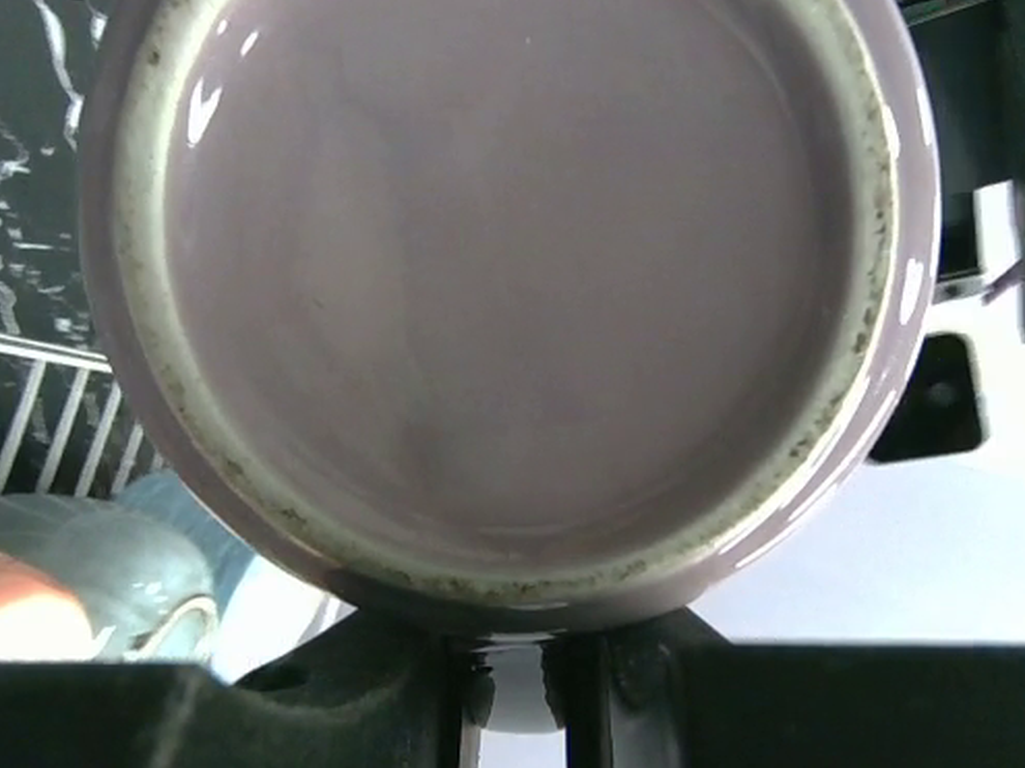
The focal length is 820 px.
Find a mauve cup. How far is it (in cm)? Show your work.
Position in the image: (508, 247)
Opposite edges: (88, 280), (930, 280)
Size in the image = 930 - 88 = 842 px
Physical size ≈ 8.0 cm
Depth = focal length × physical size / size in the image = 820 × 8.0 / 842 = 7.8 cm
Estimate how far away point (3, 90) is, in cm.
31.6
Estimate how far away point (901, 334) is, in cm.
7.9
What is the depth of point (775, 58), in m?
0.07
